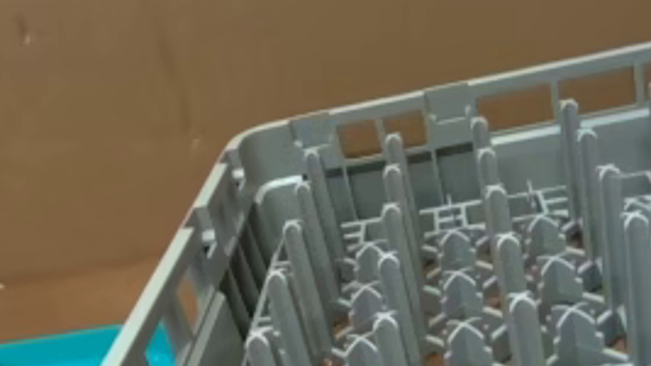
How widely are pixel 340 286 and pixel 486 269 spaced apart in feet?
0.298

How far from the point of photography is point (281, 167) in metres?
0.552

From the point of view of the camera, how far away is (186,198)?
2.117 feet

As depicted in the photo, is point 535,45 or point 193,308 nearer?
point 193,308

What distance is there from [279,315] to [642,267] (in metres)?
0.162

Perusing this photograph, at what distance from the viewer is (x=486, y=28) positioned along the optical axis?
1.912 ft

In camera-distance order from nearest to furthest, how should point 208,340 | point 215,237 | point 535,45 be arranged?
point 208,340
point 215,237
point 535,45

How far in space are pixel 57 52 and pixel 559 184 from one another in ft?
1.244

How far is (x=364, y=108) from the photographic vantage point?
1.796 ft

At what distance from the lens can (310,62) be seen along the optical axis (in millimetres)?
597

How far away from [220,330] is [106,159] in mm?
268

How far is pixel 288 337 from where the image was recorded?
374 mm

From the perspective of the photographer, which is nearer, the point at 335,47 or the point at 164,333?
the point at 164,333

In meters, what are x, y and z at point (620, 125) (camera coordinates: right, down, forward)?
(0.184, -0.035, 0.511)

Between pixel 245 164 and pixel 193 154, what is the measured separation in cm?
10.6

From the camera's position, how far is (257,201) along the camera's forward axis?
1.760ft

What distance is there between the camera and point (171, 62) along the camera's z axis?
602 millimetres

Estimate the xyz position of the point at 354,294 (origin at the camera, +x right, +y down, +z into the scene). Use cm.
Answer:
(1.6, 6.4, 45.3)

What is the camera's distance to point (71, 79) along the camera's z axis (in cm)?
61.1

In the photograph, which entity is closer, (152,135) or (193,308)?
(193,308)

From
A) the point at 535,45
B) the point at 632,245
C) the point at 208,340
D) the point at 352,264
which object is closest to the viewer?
the point at 632,245

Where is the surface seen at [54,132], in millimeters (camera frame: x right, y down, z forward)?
(-218, -40, 629)

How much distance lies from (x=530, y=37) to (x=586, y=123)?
3.67 inches
